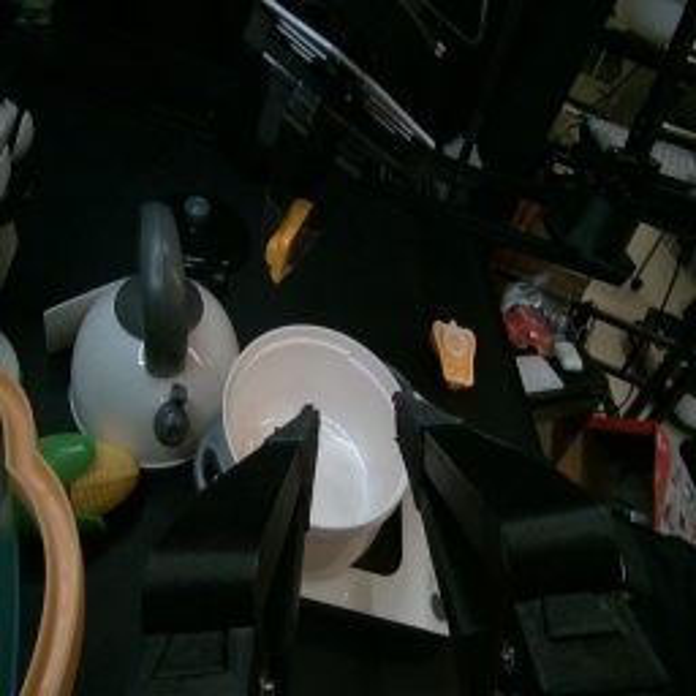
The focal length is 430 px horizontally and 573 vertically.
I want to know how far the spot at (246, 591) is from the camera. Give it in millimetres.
69 mm
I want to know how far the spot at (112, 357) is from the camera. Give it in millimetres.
266 mm
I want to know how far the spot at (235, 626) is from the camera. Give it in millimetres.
69 mm
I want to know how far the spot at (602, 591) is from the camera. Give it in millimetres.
71 mm
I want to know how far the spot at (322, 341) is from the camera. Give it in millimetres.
307 mm
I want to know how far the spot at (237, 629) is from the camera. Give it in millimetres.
69 mm
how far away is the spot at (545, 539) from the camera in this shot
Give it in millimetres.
72 mm
